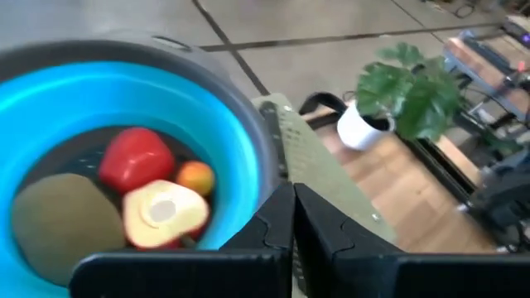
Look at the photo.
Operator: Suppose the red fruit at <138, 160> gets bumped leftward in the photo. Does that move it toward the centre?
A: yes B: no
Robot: B
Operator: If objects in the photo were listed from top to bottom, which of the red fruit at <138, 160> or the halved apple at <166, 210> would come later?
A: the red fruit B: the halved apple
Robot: B
